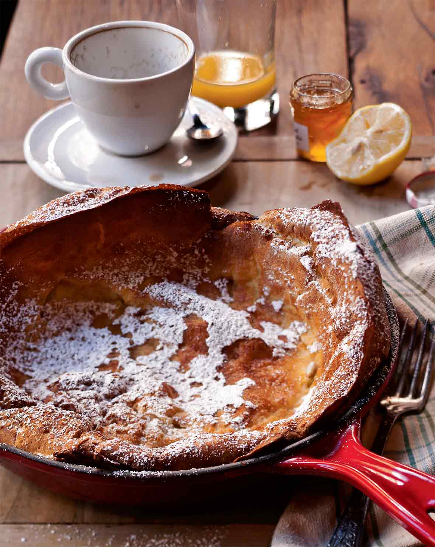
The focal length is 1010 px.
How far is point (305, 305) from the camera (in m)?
0.536
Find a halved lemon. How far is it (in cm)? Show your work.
Location: (370, 144)
Edge pixels: (336, 175), (405, 111)
Span in pixels = √((405 − 336)² + (175 − 111)²) = 94 px
Actual span ≈ 6.3 cm
Distance = focal length × actual span / span in pixels = 1010 × 6.3 / 94 = 67.7 cm
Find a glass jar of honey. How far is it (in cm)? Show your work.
Location: (319, 112)
Edge pixels: (308, 159), (328, 73)
Span in pixels = √((328 − 308)² + (159 − 73)²) = 88 px
Actual span ≈ 6.0 cm
Distance = focal length × actual span / span in pixels = 1010 × 6.0 / 88 = 68.9 cm
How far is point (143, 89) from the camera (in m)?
0.633
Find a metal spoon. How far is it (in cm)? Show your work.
Location: (201, 127)
Edge pixels: (187, 109), (214, 138)
Span in pixels = √((214 − 187)² + (138 − 109)²) = 40 px
Actual span ≈ 2.7 cm
Distance = focal length × actual span / span in pixels = 1010 × 2.7 / 40 = 68.2 cm
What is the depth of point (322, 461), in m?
0.460
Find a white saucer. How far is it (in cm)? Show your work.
Location: (104, 169)
Edge pixels: (24, 154), (232, 152)
Span in pixels = √((232 − 24)² + (154 − 152)²) = 208 px
Actual span ≈ 14.1 cm
Distance = focal length × actual span / span in pixels = 1010 × 14.1 / 208 = 68.5 cm
